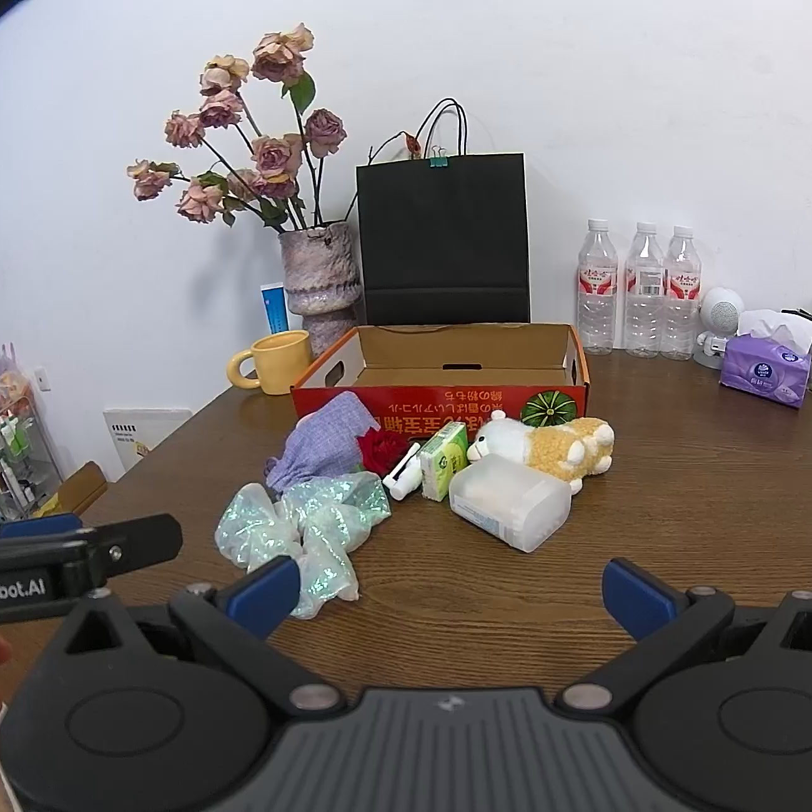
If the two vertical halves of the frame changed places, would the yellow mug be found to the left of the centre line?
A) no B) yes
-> A
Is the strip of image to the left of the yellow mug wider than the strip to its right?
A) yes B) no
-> B
